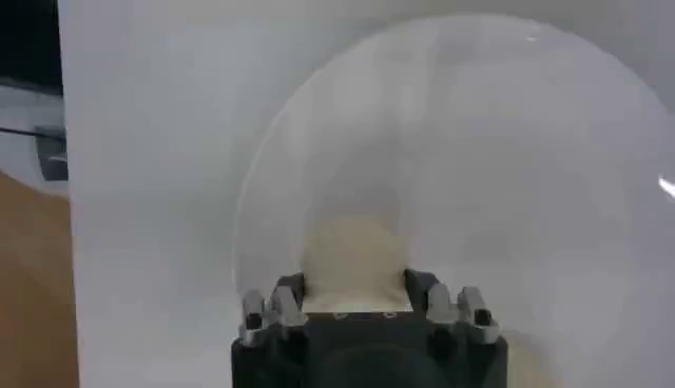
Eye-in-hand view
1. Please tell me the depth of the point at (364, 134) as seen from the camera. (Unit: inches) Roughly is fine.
9
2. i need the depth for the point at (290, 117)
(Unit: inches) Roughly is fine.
9
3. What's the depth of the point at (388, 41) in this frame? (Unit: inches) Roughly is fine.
9
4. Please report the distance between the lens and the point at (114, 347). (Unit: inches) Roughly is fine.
10
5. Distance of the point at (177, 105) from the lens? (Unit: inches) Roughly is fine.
10
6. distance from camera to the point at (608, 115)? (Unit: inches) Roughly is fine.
9
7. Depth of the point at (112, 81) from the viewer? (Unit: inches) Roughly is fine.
10
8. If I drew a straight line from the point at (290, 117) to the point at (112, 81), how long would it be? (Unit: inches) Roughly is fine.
6
